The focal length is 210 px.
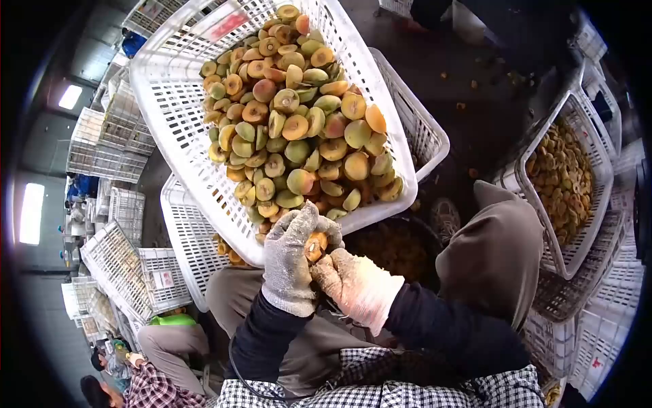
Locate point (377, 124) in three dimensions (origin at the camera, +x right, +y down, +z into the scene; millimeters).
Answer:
(73, -139, 310)

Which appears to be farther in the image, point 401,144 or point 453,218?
point 453,218

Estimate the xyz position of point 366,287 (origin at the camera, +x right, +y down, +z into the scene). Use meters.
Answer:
(0.035, 0.079, 0.203)

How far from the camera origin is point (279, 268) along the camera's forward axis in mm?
209

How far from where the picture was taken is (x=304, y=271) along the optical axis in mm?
217

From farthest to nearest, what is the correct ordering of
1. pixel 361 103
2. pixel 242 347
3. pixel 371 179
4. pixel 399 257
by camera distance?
1. pixel 399 257
2. pixel 371 179
3. pixel 361 103
4. pixel 242 347

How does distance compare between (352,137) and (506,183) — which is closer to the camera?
(352,137)

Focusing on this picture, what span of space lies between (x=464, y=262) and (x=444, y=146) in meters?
0.237

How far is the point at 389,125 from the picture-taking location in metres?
0.291

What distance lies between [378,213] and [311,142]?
0.598 ft

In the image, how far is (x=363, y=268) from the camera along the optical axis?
0.215 metres

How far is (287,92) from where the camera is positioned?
1.026 ft

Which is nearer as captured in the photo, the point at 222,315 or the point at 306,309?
the point at 306,309

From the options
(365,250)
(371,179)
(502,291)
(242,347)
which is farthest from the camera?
(365,250)

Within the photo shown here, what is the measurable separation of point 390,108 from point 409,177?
119mm

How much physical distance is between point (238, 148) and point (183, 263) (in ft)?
1.726

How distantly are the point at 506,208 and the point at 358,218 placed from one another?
24.7 cm

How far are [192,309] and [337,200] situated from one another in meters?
1.350

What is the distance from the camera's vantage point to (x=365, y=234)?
0.600 meters

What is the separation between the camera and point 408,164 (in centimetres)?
31.2

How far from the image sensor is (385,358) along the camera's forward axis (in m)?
0.281

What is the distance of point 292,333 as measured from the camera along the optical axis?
0.238 metres

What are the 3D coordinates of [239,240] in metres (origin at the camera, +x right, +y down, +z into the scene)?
(-0.187, 0.060, 0.389)
